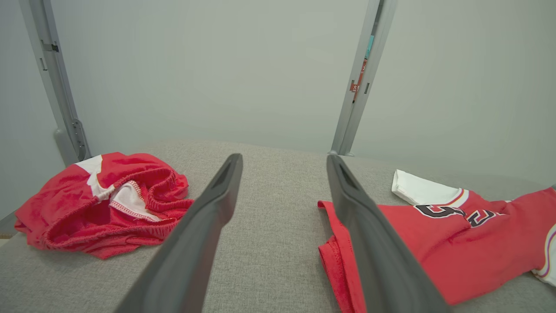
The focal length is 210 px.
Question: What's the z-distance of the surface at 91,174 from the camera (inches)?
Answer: about 11.4 inches

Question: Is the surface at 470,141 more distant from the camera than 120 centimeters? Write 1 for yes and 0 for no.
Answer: 0

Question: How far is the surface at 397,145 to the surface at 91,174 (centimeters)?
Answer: about 85.6 centimeters

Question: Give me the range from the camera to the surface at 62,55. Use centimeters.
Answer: about 66.6 centimeters

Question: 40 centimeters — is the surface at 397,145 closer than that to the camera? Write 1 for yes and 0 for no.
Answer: 0

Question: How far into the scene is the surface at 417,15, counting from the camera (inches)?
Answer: about 23.3 inches

